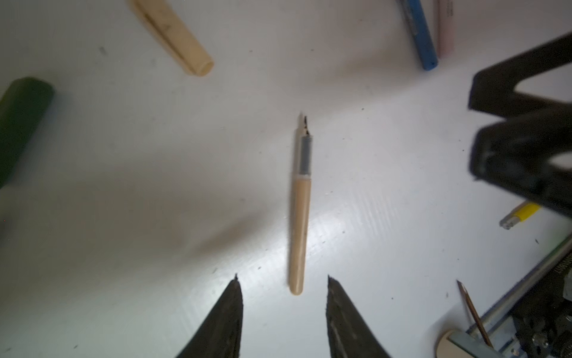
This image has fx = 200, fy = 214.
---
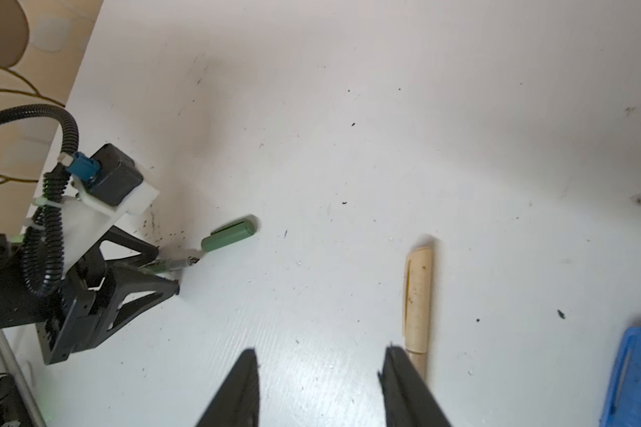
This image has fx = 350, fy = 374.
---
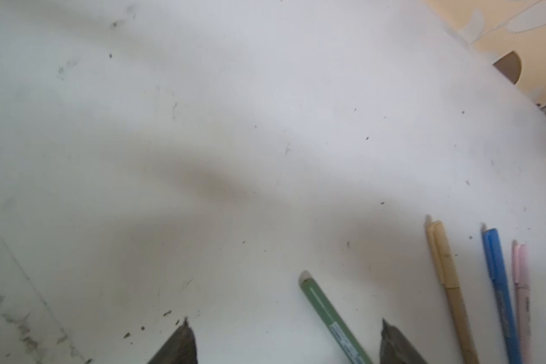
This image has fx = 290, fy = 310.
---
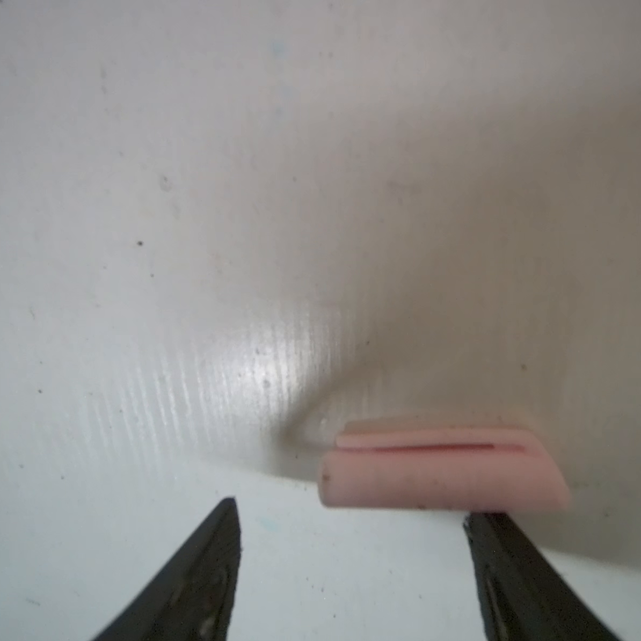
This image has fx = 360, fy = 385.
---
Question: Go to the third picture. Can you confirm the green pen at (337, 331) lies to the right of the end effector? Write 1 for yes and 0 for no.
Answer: 1

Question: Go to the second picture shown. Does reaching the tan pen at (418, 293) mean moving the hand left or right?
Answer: right

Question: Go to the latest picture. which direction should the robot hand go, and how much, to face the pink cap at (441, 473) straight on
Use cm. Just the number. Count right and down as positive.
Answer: 2.1, -1.8

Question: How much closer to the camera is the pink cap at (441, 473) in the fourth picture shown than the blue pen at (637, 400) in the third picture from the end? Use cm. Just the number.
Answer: 7.1

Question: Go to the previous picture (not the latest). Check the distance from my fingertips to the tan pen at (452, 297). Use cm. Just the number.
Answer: 23.4

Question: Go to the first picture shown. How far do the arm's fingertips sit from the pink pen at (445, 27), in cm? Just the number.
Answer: 24.1

